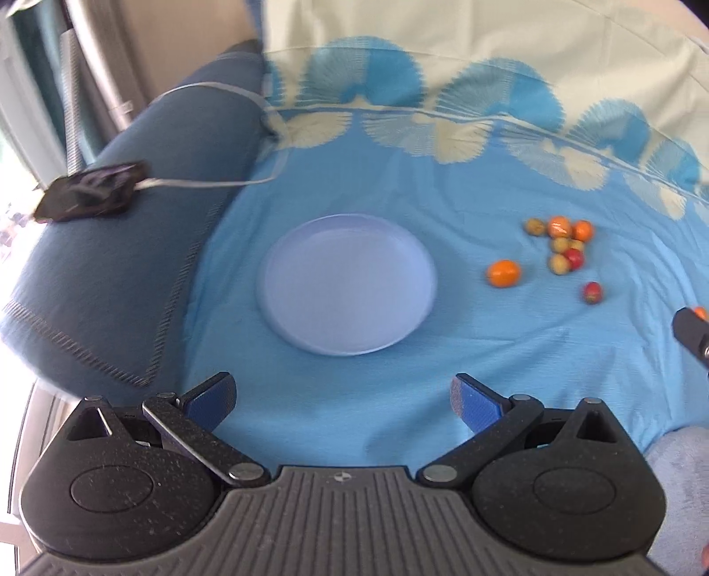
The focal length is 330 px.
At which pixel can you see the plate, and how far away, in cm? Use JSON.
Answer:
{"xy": [346, 284], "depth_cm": 40.3}

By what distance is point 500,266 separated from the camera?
38.5 centimetres

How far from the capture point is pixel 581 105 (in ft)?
1.490

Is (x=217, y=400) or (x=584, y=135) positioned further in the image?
(x=584, y=135)

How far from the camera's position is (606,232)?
43.1cm

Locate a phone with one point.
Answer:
(91,191)

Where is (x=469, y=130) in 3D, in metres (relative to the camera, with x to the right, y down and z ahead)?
(0.244, -0.327, 0.561)

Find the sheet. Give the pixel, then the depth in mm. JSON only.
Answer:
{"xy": [399, 399], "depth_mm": 312}

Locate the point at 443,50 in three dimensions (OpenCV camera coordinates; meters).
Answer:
(0.182, -0.456, 0.466)

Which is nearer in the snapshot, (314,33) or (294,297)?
(294,297)

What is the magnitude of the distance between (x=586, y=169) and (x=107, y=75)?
1.052 meters

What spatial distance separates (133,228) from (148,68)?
792 millimetres

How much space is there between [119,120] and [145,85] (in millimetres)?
255

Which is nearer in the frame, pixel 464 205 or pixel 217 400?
pixel 217 400

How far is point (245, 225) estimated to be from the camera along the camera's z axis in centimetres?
47.2

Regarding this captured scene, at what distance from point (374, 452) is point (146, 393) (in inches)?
8.64

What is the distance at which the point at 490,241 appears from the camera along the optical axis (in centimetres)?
44.1

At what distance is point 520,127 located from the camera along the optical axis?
0.525m

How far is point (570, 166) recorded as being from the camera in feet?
1.711

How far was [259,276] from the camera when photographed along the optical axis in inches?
16.91
